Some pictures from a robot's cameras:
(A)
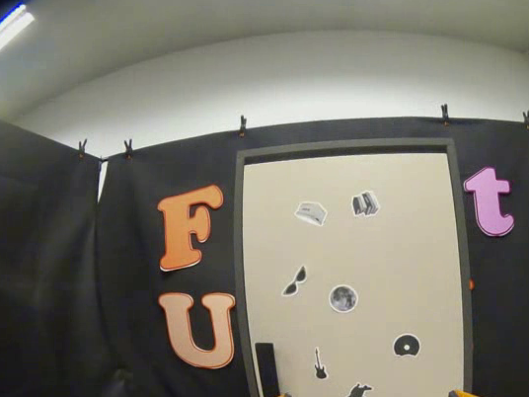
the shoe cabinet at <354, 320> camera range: 439 mm
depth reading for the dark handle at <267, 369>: 433 mm
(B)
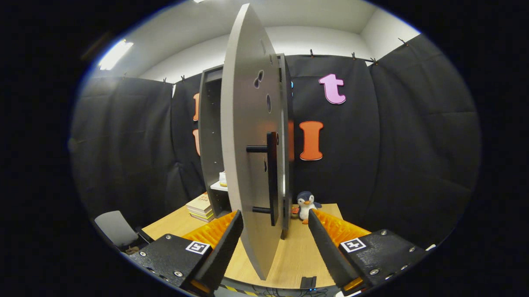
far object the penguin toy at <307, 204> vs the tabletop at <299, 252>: the penguin toy
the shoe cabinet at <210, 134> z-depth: 618 mm
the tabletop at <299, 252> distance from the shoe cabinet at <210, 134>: 717 mm
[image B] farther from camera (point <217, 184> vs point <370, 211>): point <370, 211>
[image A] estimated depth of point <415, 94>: 1605 mm
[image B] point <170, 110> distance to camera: 1130 mm
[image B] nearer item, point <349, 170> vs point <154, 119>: point <349, 170>
